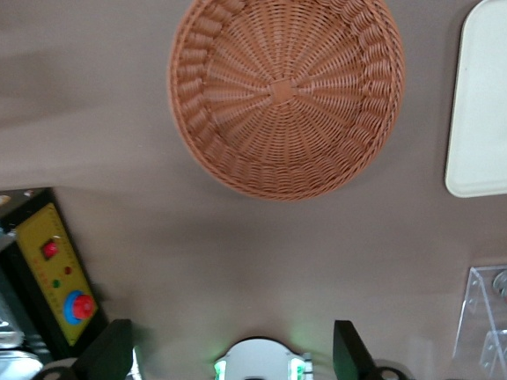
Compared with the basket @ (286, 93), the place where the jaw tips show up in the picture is lower.
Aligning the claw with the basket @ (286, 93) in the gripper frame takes 48 mm to the right and 166 mm up.
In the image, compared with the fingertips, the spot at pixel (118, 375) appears lower.
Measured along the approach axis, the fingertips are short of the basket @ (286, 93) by 331 mm.
